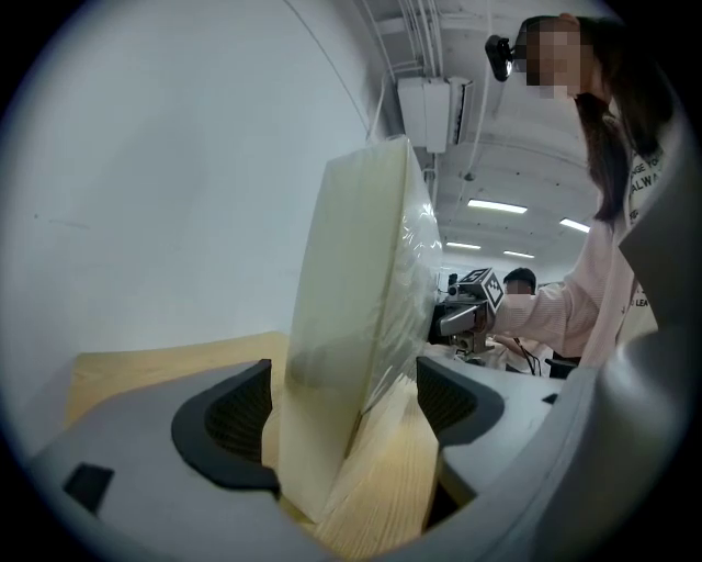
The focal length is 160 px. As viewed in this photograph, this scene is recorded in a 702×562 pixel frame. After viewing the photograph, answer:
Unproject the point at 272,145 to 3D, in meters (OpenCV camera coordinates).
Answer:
(-0.257, -0.455, 0.430)

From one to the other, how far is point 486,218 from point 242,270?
552.5 centimetres

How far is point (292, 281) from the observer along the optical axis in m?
0.668

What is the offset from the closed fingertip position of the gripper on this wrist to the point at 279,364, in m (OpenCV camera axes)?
(-0.203, 0.177, 0.300)

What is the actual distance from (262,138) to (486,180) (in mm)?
4015

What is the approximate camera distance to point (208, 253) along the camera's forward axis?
0.353 m

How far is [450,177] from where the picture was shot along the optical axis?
2.768m

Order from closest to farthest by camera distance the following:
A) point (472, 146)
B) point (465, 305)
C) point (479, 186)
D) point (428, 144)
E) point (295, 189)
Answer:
1. point (465, 305)
2. point (295, 189)
3. point (428, 144)
4. point (472, 146)
5. point (479, 186)

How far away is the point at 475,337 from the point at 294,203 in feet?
2.260

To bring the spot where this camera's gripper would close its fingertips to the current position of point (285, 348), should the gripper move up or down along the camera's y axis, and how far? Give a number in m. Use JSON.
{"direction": "down", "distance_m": 0.170}

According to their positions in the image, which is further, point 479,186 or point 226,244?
point 479,186

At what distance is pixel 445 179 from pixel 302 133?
3581mm

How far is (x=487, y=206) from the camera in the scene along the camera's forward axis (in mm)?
2380

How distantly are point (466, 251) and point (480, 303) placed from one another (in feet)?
18.867

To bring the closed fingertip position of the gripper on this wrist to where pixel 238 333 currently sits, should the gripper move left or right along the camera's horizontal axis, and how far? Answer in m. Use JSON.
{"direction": "left", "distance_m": 0.371}

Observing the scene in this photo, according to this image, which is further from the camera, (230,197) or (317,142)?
(317,142)

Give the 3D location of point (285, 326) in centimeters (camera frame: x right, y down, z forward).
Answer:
(-27.4, 19.3, 67.2)

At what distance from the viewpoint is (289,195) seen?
22.01 inches

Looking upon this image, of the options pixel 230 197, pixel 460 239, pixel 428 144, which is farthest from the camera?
pixel 460 239

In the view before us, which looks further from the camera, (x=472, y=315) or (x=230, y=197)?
(x=230, y=197)

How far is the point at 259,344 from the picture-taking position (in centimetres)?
48.0

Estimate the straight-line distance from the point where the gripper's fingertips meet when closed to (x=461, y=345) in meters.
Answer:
0.264

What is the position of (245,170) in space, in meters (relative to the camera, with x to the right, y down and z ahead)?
(-0.304, -0.324, 0.382)

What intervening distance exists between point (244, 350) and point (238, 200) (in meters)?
0.436

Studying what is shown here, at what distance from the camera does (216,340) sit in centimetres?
40.1

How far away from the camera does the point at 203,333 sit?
362 millimetres

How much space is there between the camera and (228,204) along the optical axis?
371mm
